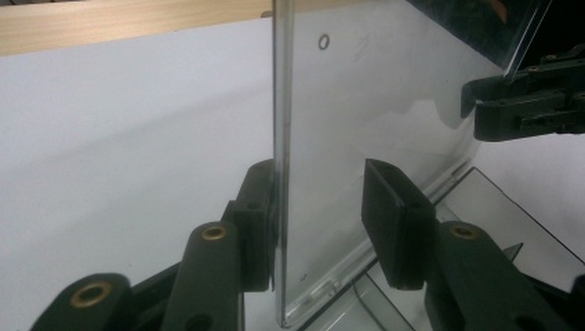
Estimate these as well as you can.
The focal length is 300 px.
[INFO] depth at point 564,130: 17 cm
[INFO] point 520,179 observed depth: 30 cm
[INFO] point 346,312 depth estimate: 18 cm
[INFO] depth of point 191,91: 25 cm
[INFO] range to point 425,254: 7 cm
